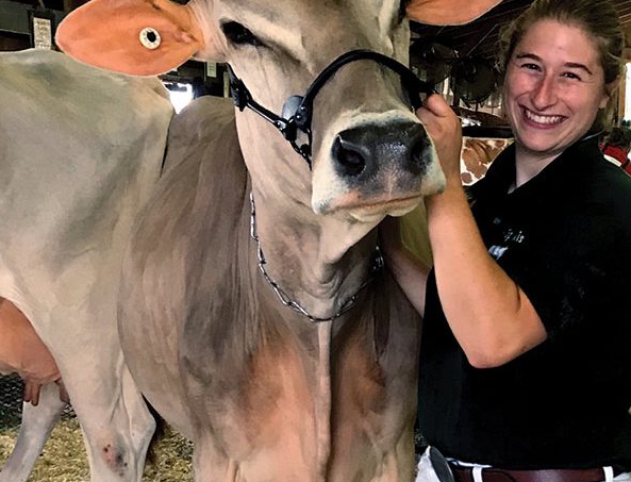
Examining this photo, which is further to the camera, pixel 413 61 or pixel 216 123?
pixel 413 61

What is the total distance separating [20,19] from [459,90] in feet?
19.9

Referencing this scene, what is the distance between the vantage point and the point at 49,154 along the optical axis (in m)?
2.28

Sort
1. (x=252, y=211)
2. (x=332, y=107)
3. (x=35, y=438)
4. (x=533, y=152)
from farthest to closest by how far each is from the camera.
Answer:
(x=35, y=438) → (x=252, y=211) → (x=533, y=152) → (x=332, y=107)

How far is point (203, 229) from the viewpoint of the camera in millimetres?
1910

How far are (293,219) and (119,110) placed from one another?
1.15 m

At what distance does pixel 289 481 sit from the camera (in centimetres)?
172

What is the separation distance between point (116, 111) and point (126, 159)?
164 mm

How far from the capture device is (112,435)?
2380 millimetres

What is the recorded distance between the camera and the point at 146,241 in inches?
84.4

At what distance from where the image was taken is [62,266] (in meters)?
2.27

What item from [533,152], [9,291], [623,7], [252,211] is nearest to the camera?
[533,152]

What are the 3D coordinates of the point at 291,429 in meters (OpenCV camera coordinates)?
(-0.05, 0.39, 1.69)

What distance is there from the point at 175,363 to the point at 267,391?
352 mm

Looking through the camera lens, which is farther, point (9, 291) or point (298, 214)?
point (9, 291)

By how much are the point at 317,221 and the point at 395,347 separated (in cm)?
42

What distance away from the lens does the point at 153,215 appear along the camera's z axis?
2.20 meters

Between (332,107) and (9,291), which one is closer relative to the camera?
(332,107)

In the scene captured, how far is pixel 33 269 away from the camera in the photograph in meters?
2.26

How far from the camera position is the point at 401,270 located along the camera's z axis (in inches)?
66.5

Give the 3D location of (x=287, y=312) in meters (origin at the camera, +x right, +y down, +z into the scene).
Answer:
(-0.06, 0.14, 1.59)

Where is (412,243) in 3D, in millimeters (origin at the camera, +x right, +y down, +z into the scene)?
(252, 5, 2065)

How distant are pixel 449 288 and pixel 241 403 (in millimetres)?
664
